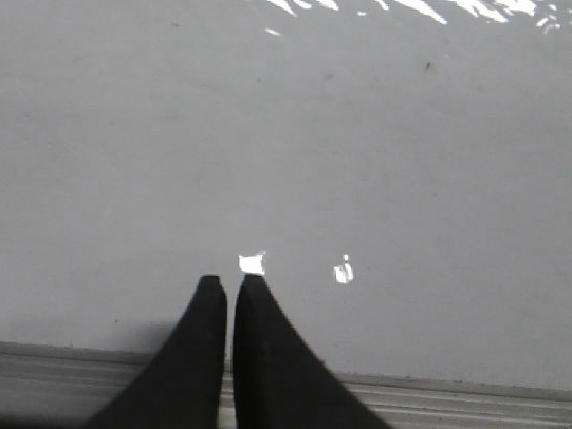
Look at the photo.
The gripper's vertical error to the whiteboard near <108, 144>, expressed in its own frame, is 2.2 cm up.
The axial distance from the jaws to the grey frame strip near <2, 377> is 2.3 cm.
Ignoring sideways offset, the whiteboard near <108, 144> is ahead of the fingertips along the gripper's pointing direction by 5.4 cm.
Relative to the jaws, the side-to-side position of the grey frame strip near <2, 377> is 6.6 cm left.
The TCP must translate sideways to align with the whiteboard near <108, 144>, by 3.7 cm left.
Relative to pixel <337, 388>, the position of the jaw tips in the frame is higher.
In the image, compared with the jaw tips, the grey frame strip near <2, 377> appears lower.
